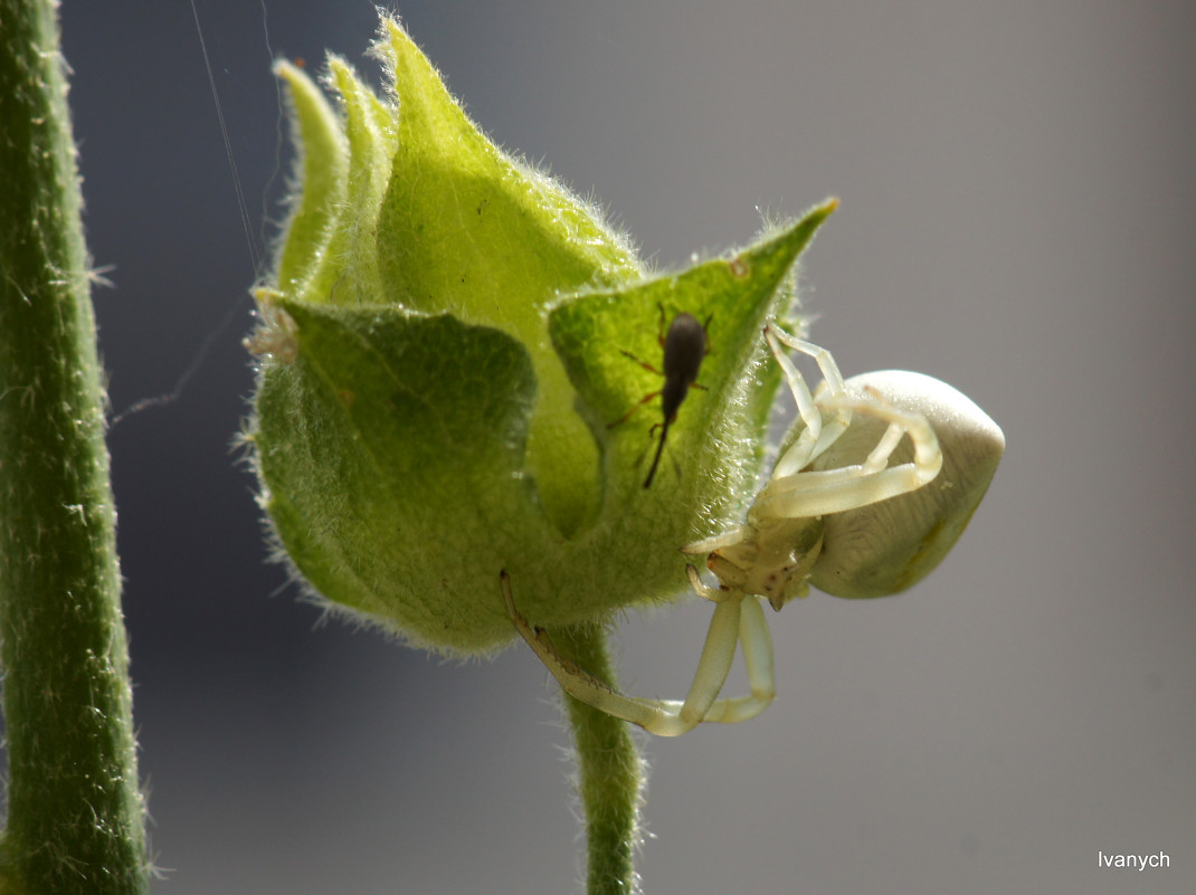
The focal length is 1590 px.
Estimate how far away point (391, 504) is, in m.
0.042
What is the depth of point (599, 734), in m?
0.048
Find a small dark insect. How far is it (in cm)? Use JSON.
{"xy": [673, 374], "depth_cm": 3.9}
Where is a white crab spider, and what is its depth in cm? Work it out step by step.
Pixel: (818, 526)
Endpoints: (610, 712), (961, 393)
Size in pixels = sqrt((961 - 610)^2 + (712 - 393)^2) = 474 px
Actual size: about 1.4 cm
Depth = focal length * actual size / size in pixels = 1590 * 1.4 / 474 = 4.7 cm
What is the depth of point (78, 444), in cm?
4.1
